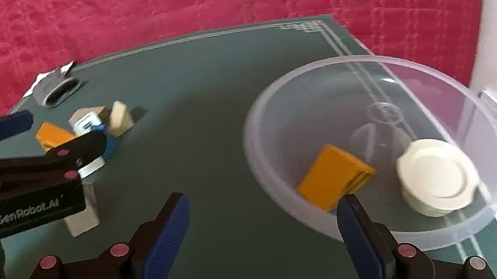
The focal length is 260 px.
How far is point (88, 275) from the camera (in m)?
0.06
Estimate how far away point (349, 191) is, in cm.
17.4
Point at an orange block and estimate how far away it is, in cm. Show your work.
Pixel: (338, 174)
Opposite edges: (311, 166), (353, 192)
Span in pixels = √((353 − 311)² + (192 − 166)²) = 49 px
Real span ≈ 3.5 cm
Distance from the camera = focal length × real span ÷ span in pixels = 260 × 3.5 ÷ 49 = 18.6 cm
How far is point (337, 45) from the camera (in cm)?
39.7
